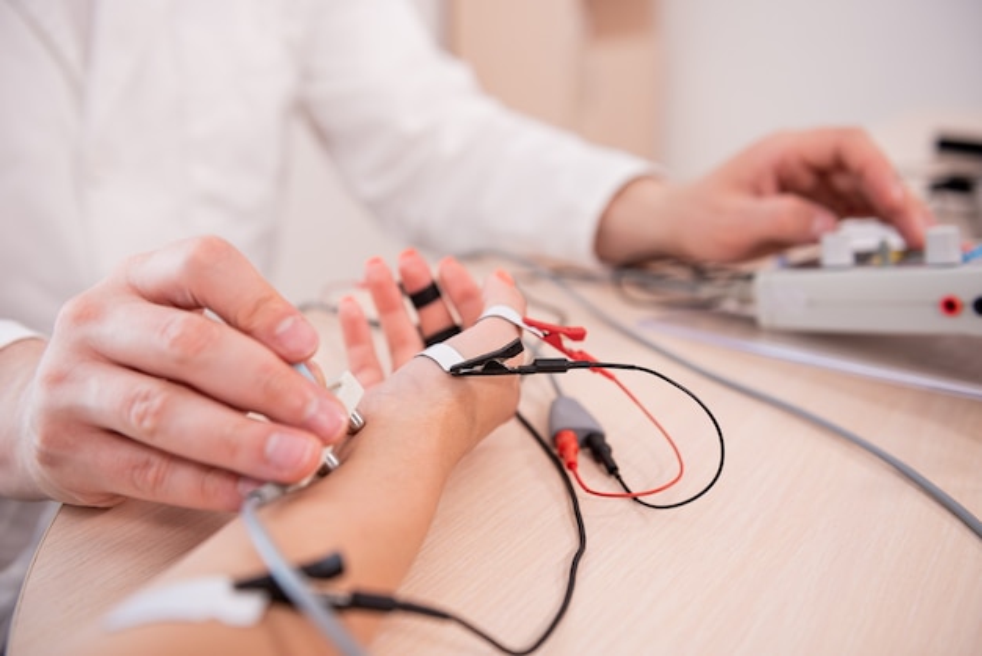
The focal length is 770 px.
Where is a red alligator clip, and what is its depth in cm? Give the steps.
Location: (557, 339)
Edges: (524, 317), (609, 374)
Size in the image = √((609 − 524)² + (374 − 317)²) = 102 px
Actual size ≈ 3.9 cm
Depth = focal length × actual size / size in the image = 770 × 3.9 / 102 = 29.4 cm
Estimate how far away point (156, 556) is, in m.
0.245
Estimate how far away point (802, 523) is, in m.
0.258
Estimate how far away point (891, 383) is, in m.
0.365
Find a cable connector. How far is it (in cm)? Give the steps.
Location: (327, 455)
Edges: (264, 502), (356, 379)
Size in the image = √((356 − 264)² + (502 − 379)²) = 154 px
Actual size ≈ 5.2 cm
Depth = focal length × actual size / size in the image = 770 × 5.2 / 154 = 26.0 cm
